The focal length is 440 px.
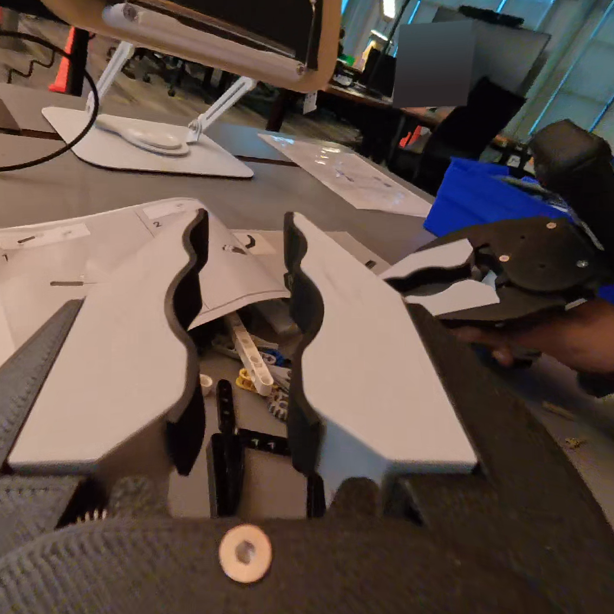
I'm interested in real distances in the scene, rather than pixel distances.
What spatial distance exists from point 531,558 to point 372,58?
422.6 cm

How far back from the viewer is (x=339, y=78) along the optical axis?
2.748 metres

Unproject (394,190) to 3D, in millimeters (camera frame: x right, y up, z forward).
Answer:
(149, 210, 762)

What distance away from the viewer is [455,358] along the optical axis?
0.087 metres

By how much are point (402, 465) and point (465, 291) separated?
26.3cm

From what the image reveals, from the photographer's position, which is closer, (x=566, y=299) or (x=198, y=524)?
(x=198, y=524)

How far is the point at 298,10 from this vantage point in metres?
0.434

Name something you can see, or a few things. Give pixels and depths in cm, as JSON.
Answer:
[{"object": "blue bin", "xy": [476, 193], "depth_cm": 57.2}, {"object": "stand", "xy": [150, 153], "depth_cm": 46.0}]

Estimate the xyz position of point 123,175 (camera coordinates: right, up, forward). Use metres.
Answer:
(-0.180, 0.131, 0.394)

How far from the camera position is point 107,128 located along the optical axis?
46.0 centimetres

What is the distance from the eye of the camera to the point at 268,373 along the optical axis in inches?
9.23

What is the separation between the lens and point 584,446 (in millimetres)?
338

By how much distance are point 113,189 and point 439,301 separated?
28.7 cm

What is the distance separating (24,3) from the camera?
132.2 centimetres

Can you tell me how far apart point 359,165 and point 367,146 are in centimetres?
254.1

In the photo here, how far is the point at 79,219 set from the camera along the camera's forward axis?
10.99 inches
